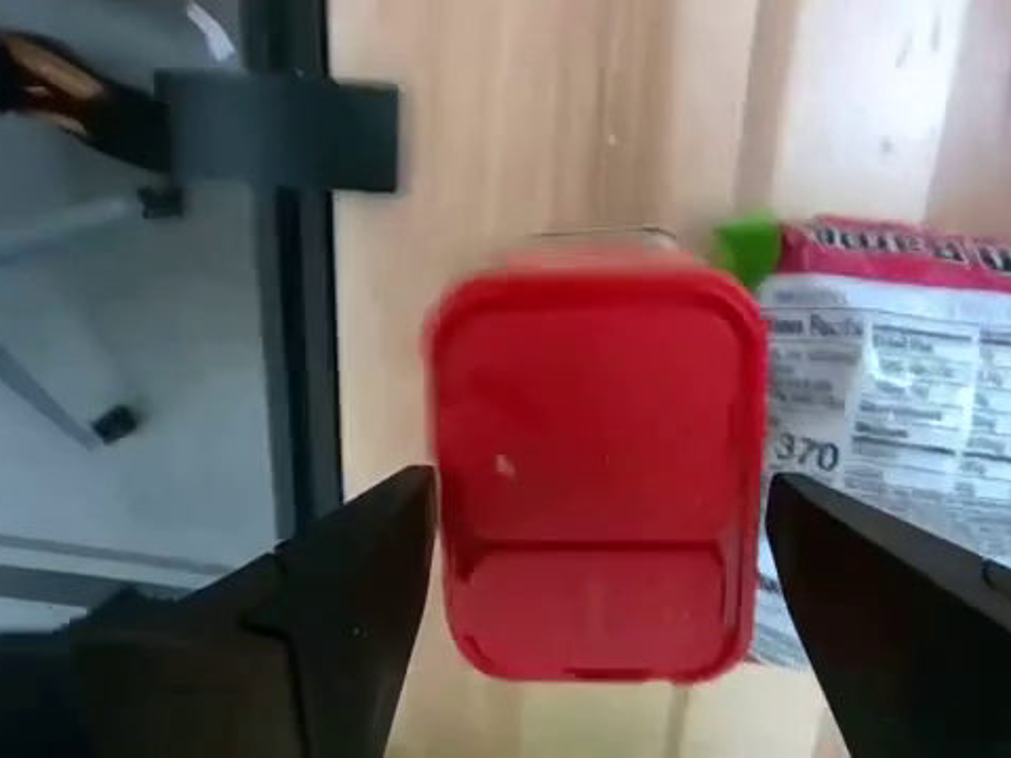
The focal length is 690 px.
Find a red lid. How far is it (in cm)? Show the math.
Position in the image: (599, 365)
Opposite edges: (441, 472), (759, 472)
Apparent span = 759 - 441 = 318 px
Physical span: about 4.4 cm
Distance = focal length * physical span / apparent span = 690 * 4.4 / 318 = 9.5 cm
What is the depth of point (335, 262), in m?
0.176
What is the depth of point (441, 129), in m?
0.163
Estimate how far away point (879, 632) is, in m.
0.076
